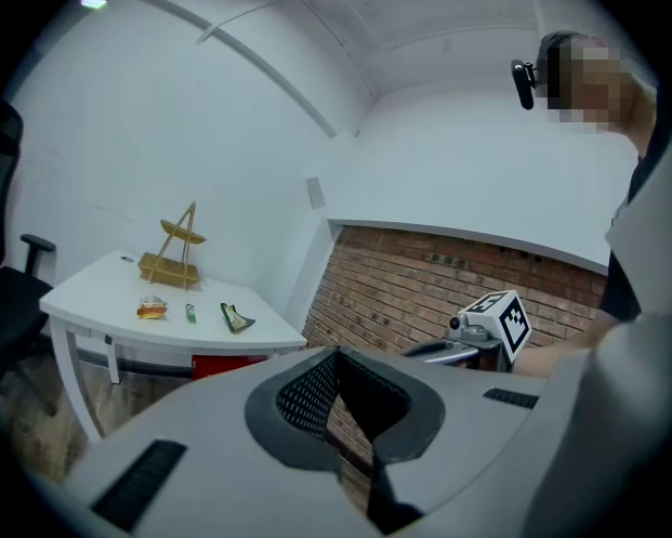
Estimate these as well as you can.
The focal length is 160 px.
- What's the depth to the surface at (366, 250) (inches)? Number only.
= 41.8
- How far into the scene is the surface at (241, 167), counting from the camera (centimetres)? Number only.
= 79.9
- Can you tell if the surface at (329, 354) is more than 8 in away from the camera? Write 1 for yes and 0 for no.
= 0
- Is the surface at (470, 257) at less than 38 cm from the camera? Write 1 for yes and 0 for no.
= 0
